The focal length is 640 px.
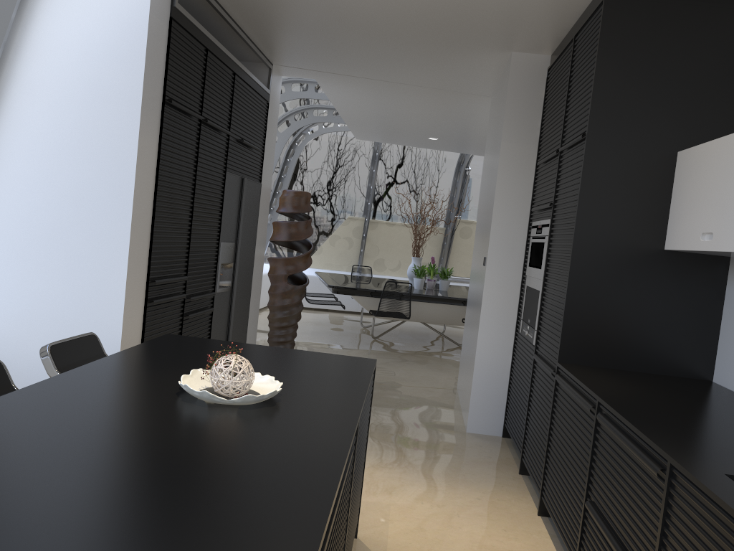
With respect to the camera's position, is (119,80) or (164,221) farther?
(164,221)

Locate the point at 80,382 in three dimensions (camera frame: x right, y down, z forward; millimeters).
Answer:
(-915, 342, 2031)

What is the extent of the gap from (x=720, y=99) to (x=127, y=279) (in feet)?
10.8

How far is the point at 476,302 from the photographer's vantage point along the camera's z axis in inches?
210

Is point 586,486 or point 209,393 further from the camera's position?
point 586,486

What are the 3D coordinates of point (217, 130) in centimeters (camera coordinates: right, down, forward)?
(-109, -106, 465)

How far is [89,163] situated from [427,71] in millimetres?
3121

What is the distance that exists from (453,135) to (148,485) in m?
7.86

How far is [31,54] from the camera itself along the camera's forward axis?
3489mm

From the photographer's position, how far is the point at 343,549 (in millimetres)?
2028

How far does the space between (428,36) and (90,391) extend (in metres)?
3.61

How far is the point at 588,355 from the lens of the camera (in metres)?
3.42

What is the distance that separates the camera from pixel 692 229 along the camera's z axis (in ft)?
10.0

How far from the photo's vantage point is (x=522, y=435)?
13.7 feet

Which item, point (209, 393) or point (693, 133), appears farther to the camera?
point (693, 133)

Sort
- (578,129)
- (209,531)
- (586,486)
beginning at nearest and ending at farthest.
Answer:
1. (209,531)
2. (586,486)
3. (578,129)

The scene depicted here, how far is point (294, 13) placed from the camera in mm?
4415

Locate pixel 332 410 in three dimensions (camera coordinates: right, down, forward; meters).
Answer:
(-0.11, 0.43, 2.03)

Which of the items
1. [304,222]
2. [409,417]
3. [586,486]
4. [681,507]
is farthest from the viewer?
[304,222]

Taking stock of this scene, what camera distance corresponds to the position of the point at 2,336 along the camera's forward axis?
11.8 ft

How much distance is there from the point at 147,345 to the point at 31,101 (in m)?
1.74

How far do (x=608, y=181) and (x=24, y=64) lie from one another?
3.24 metres

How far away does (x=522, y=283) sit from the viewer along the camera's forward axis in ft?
15.6
